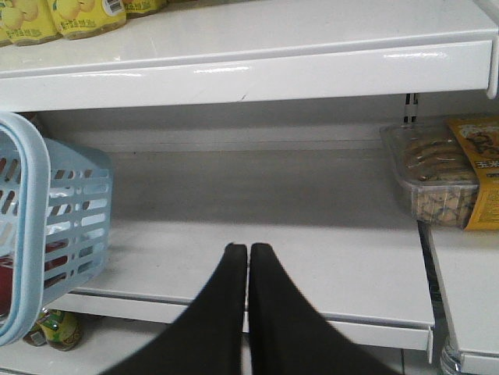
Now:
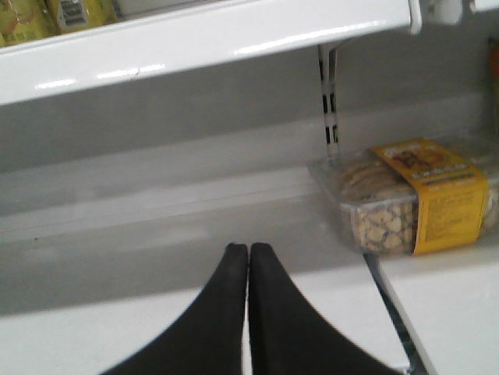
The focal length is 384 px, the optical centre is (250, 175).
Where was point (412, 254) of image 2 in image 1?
[463, 229]
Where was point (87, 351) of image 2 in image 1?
[180, 260]
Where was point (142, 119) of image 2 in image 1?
hidden
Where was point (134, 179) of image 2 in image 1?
[219, 115]
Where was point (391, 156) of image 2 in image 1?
[466, 136]
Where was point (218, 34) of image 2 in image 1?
[318, 71]
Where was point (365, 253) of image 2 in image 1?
[419, 220]
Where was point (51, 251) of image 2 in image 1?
[148, 167]
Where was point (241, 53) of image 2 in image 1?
[334, 89]
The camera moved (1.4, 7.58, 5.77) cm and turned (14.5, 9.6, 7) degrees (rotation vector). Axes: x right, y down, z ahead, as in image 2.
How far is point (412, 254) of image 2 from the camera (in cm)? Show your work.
In image 1: (463, 229)
Lens distortion: small
Without the rotation = (463, 229) rotated by (-14.5, -9.6, -7) degrees = (406, 303)
Shift in y = 303 − 254 = 49 px
Pixels from centre = 303 − 175 = 128 px
Depth = (focal length × move down − pixels from centre × move ahead) / shift = (384 × 7.58 − 128 × 5.77) / 49 = (2910.72 − 738.56) / 49 = 2172.16 / 49 = 44.3 cm
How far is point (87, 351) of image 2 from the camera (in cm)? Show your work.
In image 1: (180, 260)
Lens distortion: small
Without the rotation = (180, 260) rotated by (-14.5, -9.6, -7) degrees = (119, 391)
Shift in y = 391 − 351 = 40 px
Pixels from centre = 391 − 175 = 216 px
Depth = (focal length × move down − pixels from centre × move ahead) / shift = (384 × 7.58 − 216 × 5.77) / 40 = (2910.72 − 1246.32) / 40 = 1664.4 / 40 = 41.6 cm
